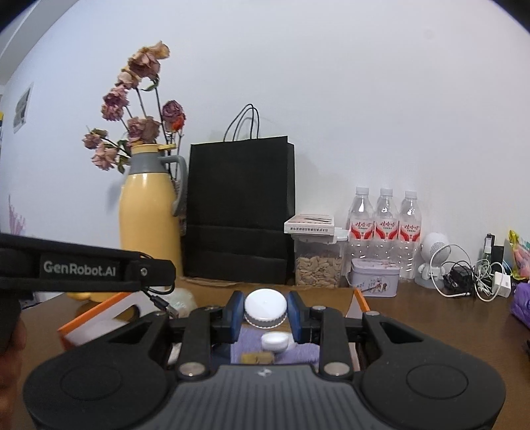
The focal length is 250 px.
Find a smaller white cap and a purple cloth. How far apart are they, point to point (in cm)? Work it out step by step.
Smaller white cap: pixel (275, 341), depth ~ 24.5 cm
Purple cloth: pixel (247, 341), depth ~ 26.8 cm
Difference across the image ~ 3.3 cm
Depth difference = 26.8 - 24.5 = 2.3 cm
Distance = sqrt(difference across the image**2 + depth difference**2) = sqrt(3.3**2 + 2.3**2) = 4.0 cm
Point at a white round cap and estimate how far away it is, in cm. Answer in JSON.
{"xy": [265, 308], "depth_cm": 12.9}
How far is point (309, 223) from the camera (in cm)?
46.5
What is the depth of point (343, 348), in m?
0.066
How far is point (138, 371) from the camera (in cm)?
5.0
